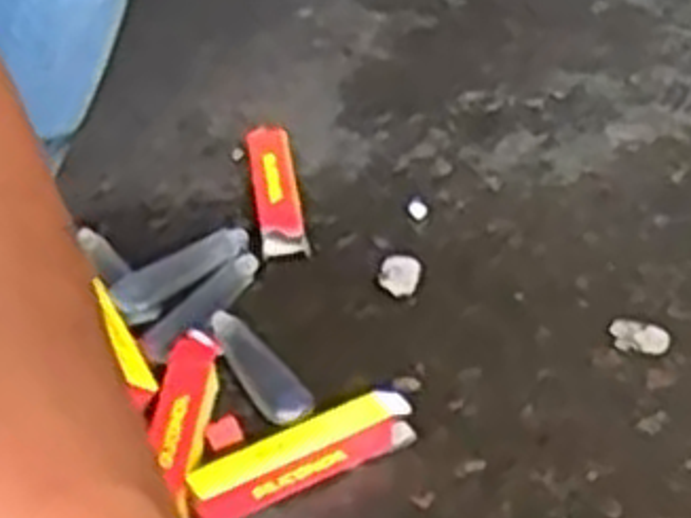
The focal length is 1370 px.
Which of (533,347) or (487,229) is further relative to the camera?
(487,229)

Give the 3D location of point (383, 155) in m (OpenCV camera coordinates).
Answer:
(0.027, -0.071, 0.947)

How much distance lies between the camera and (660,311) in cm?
79.3

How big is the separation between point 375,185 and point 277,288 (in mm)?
115

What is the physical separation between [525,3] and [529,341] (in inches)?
16.14

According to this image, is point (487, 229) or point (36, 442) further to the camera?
point (487, 229)

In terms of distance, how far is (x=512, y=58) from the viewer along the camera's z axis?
103.7 cm

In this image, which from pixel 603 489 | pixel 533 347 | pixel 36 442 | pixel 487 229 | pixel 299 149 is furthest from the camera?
pixel 299 149

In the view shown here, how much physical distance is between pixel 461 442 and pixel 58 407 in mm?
453

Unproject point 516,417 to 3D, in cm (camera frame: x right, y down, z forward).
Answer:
(9.3, 8.6, 73.6)

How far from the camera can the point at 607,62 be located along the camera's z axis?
1.01 meters

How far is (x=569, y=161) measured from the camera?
920mm

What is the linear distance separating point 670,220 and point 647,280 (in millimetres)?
66

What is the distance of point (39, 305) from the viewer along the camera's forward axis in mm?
307

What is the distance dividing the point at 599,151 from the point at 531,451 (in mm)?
285

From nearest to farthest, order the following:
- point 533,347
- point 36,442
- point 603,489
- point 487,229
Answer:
point 36,442 → point 603,489 → point 533,347 → point 487,229

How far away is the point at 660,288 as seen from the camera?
31.91 inches

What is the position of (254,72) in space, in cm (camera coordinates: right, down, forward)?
(-6.6, -13.9, 105.0)

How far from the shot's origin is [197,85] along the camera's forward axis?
1.04 m

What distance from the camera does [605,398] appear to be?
74.3cm

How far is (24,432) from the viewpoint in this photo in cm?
27.7

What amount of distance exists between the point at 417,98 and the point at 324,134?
0.254 ft

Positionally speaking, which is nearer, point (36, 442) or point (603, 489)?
point (36, 442)
